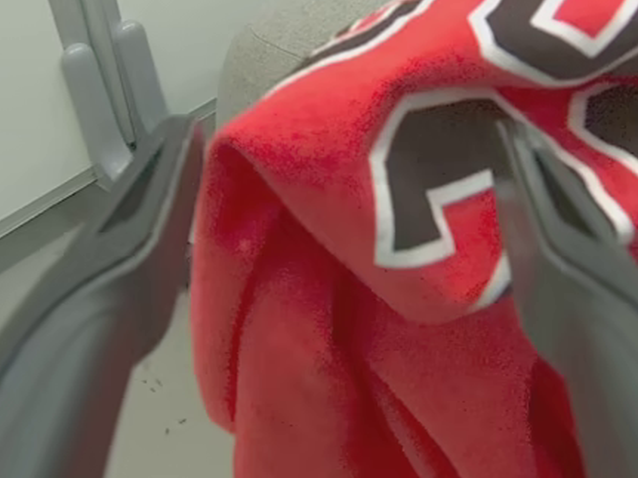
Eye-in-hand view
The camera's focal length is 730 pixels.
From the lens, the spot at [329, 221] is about 98 mm away.
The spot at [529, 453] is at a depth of 121 mm.
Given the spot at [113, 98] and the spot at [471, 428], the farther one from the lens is the spot at [113, 98].
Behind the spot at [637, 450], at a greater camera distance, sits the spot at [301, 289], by 50 mm.
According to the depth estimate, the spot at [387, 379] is 123 mm from the camera.
